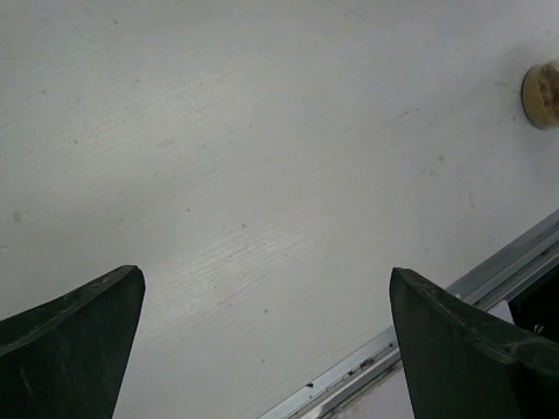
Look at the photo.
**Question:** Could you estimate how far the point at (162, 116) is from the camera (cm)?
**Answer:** About 30.8 centimeters from the camera.

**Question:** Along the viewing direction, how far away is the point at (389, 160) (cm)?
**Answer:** Somewhere near 37.9 centimeters.

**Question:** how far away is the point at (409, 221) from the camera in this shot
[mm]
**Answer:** The point at (409, 221) sits about 386 millimeters away.

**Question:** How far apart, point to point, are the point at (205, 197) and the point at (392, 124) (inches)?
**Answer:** Roughly 6.7 inches.

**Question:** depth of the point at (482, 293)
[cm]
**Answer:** About 41.8 centimeters from the camera.

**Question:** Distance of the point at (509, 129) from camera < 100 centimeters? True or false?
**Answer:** true

